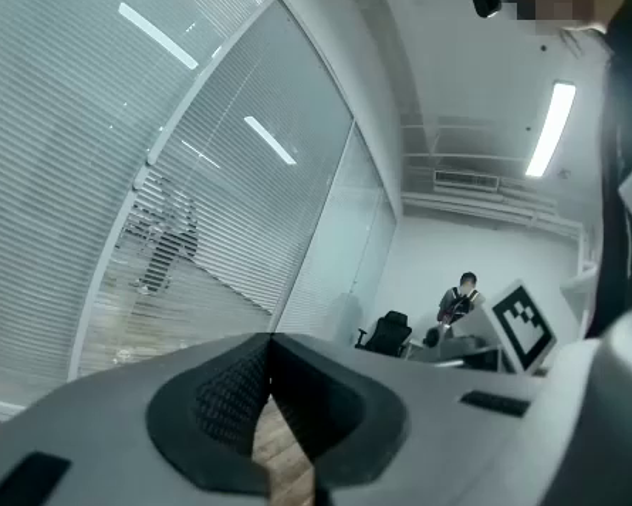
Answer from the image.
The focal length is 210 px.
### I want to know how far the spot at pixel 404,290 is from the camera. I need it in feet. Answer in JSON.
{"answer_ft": 12.1}

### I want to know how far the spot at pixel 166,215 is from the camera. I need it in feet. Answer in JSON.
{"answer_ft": 2.5}

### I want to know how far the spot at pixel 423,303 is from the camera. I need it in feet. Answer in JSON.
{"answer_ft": 11.6}

